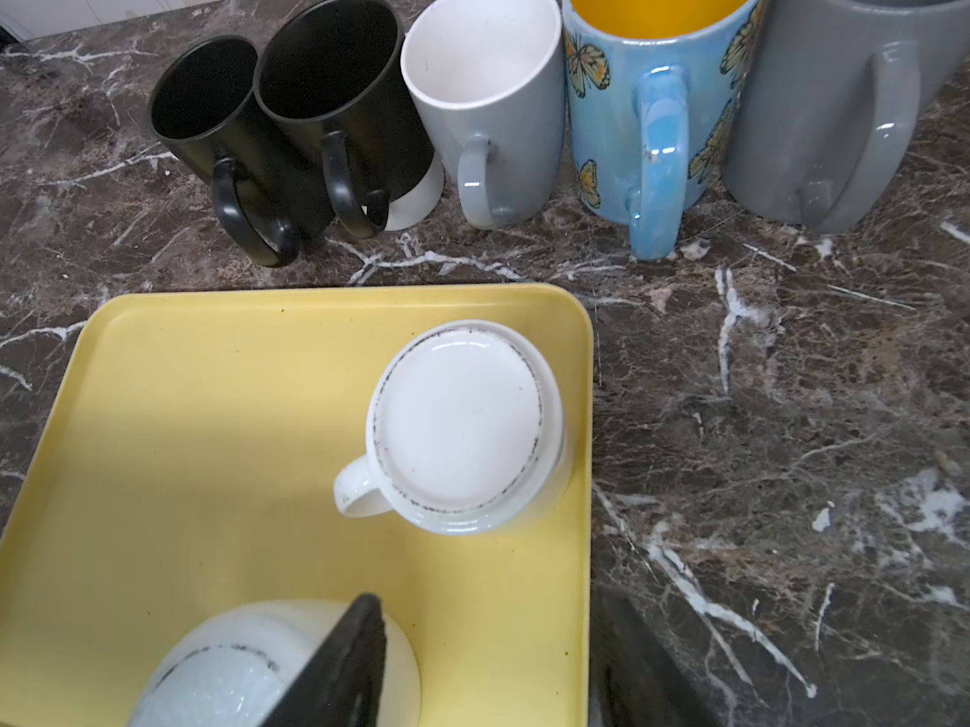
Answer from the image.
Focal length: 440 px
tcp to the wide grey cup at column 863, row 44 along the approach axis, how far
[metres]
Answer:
0.133 m.
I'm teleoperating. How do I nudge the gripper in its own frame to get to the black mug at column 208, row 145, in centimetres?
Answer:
15.7 cm to the left, 7.9 cm up, 21.7 cm forward.
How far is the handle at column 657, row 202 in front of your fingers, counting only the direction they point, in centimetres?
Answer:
13.3 cm.
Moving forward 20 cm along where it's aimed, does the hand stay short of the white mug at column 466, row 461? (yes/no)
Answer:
No.
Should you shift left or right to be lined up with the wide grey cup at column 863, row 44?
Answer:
Right.
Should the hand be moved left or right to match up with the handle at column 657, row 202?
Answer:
Right.
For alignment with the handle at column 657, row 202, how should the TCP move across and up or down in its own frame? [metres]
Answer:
0.074 m to the right, 0.061 m up.
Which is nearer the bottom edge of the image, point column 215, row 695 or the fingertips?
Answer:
Point column 215, row 695.
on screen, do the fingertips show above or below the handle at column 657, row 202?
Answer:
Below.
